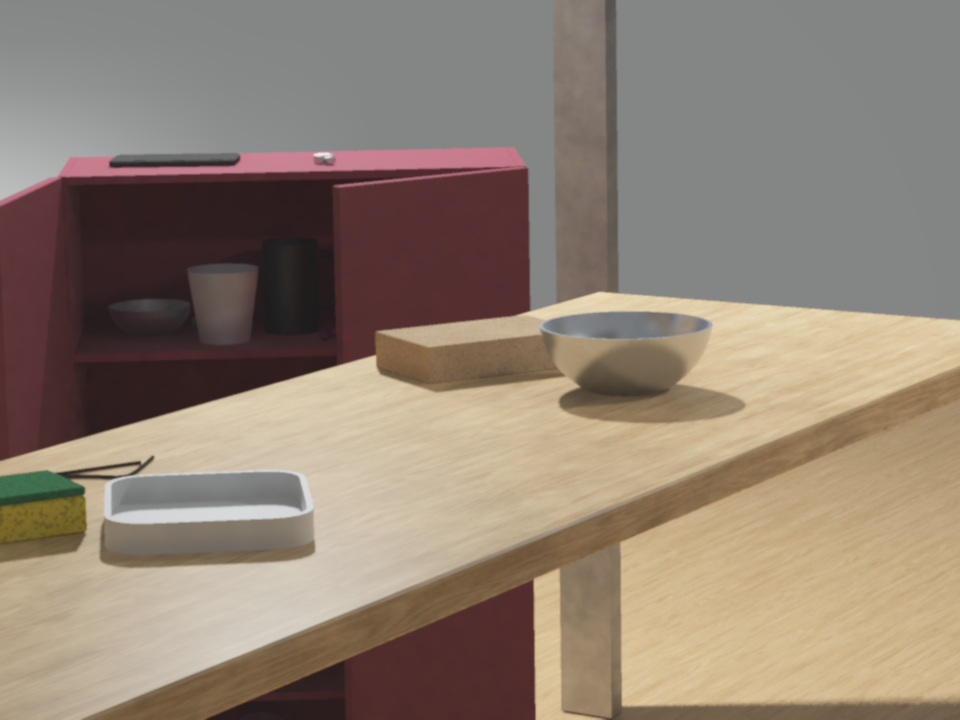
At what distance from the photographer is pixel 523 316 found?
9.317 feet

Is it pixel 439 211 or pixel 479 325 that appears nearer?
pixel 479 325

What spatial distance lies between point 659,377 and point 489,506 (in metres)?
0.42

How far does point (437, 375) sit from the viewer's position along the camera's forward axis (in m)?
2.69

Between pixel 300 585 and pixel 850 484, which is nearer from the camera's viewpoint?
pixel 300 585

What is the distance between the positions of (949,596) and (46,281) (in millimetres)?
1984

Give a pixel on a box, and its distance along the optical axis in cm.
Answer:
(464, 350), 270.4 cm

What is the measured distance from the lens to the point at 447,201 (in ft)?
11.63

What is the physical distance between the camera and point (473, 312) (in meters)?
3.59

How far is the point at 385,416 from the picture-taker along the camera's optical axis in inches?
100.46

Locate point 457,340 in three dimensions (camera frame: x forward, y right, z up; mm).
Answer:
(2717, -20, 17)

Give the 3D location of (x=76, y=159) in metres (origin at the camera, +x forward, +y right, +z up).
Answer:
(3.767, -0.496, 0.247)

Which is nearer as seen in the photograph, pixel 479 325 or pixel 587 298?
pixel 479 325

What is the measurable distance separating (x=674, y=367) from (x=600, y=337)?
0.422ft

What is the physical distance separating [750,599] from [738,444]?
2.60 m

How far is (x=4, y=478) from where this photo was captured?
2.18 m

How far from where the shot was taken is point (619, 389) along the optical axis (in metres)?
2.61

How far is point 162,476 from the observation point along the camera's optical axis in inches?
88.00

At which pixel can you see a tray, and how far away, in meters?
(208, 512), 2.198 meters
